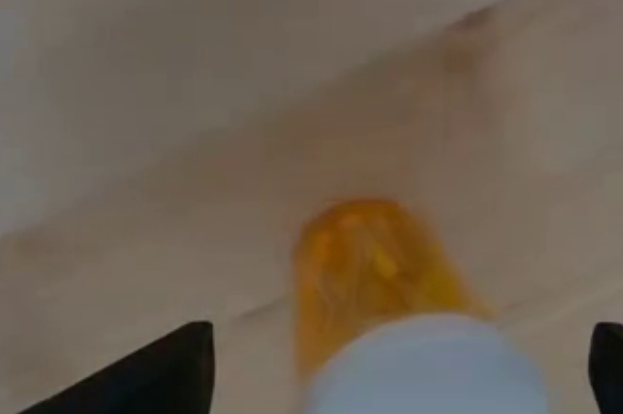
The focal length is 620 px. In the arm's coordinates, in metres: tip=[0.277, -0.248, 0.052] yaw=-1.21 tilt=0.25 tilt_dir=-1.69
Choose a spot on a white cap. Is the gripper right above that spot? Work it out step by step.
White cap: pixel (399, 372)
Where the gripper would land: (412, 353)
Error right in the picture: about -0.005 m
Error up in the picture: about 0.002 m
Picture right, in the arm's axes = (cos(yaw), sin(yaw)) = (cos(-1.21), sin(-1.21)) = (0.353, -0.936)
Picture up, in the arm's axes = (-sin(yaw), cos(yaw)) = (0.936, 0.353)
Move = error right * picture right + error up * picture up = -0.005 * (0.353, -0.936) + 0.002 * (0.936, 0.353) = (0.000, 0.005) m
Target = tip + move = (0.277, -0.248) + (0.000, 0.005) = (0.277, -0.243) m
Length of the move = sqrt(0.000^2 + 0.005^2) = 0.005 m
Lined up (within 0.02 m)? 0.005 < 0.02, so yes
